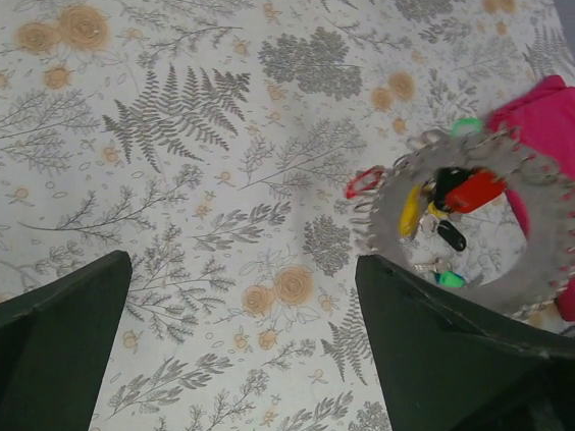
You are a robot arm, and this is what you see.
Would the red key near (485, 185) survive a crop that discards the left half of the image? yes
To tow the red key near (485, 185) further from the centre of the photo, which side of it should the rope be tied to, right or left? right
